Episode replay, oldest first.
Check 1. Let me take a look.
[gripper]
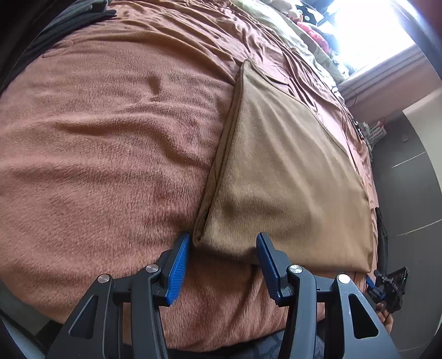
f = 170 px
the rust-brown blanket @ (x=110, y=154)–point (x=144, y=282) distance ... 8.4 cm
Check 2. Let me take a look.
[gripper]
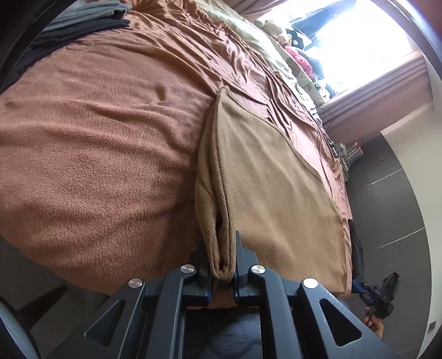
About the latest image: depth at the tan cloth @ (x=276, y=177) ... 25.2 cm
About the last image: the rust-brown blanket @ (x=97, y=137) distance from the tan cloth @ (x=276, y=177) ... 23.6 cm
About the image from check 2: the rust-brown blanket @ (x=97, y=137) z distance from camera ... 10.7 cm
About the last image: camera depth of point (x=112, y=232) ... 9.8 cm
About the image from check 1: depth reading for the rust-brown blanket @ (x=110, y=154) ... 9.6 cm
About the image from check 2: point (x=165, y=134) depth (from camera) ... 16.3 cm
